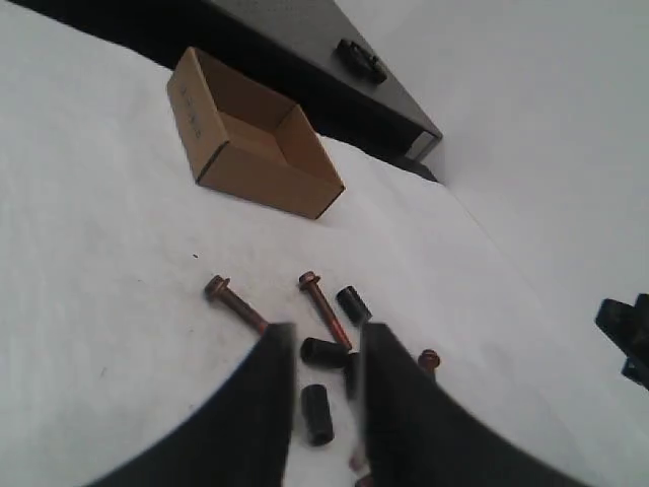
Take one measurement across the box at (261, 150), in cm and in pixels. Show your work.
Physical size ≈ 20.2 cm
Opposite edges: (170, 101), (340, 193)
Apparent size = √((340 - 170)² + (193 - 101)²) = 193 px
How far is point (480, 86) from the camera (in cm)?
101.1
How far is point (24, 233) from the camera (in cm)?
30.4
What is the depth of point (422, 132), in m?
1.005
